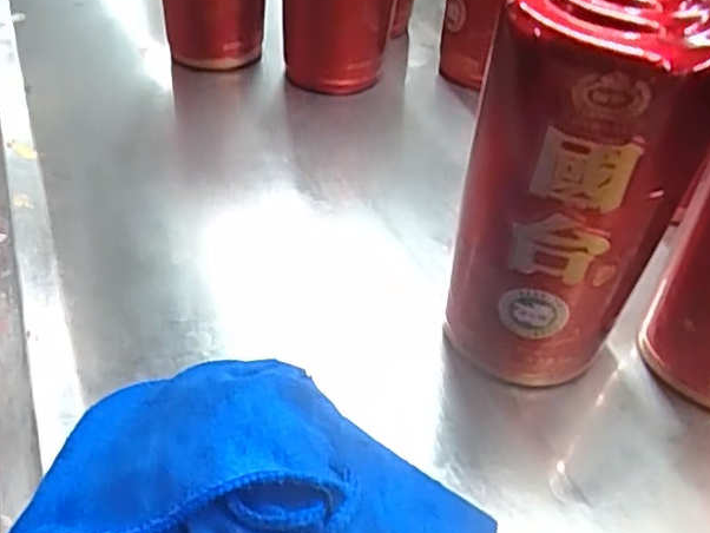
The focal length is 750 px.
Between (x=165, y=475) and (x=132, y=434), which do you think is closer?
(x=165, y=475)

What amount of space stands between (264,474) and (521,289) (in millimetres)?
132

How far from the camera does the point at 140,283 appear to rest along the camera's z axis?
15.07 inches

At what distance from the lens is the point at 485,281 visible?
0.332 meters

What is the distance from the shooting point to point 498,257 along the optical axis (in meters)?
0.320

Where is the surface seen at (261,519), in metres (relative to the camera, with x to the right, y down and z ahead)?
(-0.032, 0.086, 0.248)

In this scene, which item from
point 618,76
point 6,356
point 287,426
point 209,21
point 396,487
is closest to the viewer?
point 618,76

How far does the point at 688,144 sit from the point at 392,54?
0.319 meters

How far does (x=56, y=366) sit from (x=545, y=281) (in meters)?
0.228

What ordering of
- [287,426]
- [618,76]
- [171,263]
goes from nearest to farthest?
1. [618,76]
2. [287,426]
3. [171,263]

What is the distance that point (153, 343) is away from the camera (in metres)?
0.367

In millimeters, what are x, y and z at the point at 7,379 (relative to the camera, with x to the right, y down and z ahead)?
(-163, 53, 331)

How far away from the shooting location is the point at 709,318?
13.22 inches

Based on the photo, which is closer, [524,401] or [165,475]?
[165,475]

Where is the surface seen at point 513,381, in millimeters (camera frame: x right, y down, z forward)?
(72, 54, 356)

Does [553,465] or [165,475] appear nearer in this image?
[165,475]

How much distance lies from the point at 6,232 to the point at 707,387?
0.360 m

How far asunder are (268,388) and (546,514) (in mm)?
291

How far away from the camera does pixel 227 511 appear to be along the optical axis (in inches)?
9.73

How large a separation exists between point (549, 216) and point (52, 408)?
23.5 cm

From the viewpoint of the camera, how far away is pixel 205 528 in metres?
0.247

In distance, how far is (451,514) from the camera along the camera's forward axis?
0.300m

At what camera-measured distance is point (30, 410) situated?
32.1 centimetres
